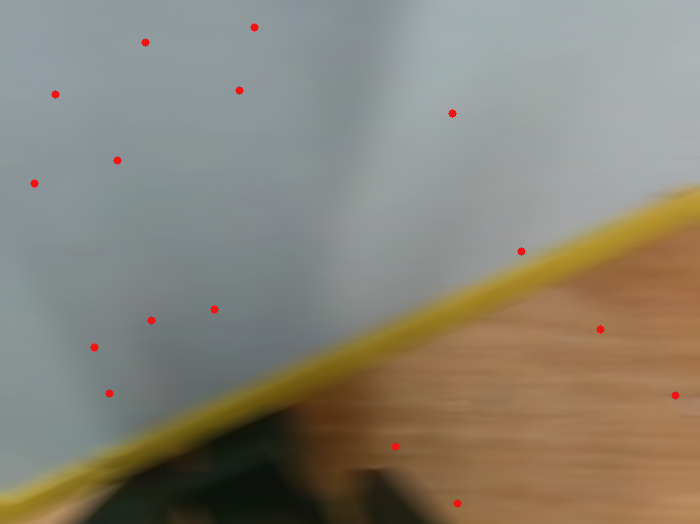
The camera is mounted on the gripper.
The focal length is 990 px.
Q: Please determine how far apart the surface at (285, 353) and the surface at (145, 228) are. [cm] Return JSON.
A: {"answer_cm": 2.8}
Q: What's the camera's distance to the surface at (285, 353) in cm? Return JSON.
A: {"answer_cm": 14.9}
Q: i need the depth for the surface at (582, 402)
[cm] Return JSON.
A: {"answer_cm": 15.3}
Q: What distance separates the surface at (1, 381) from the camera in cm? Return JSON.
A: {"answer_cm": 14.6}
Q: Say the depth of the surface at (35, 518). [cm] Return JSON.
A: {"answer_cm": 14.7}
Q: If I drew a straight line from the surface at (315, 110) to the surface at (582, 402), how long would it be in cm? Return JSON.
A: {"answer_cm": 6.0}
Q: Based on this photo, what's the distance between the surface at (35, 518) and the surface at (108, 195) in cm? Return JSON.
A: {"answer_cm": 5.1}
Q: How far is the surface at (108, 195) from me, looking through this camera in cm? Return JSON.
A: {"answer_cm": 14.6}
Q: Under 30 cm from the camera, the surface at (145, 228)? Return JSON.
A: {"answer": true}
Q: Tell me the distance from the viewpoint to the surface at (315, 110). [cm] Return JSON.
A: {"answer_cm": 14.7}
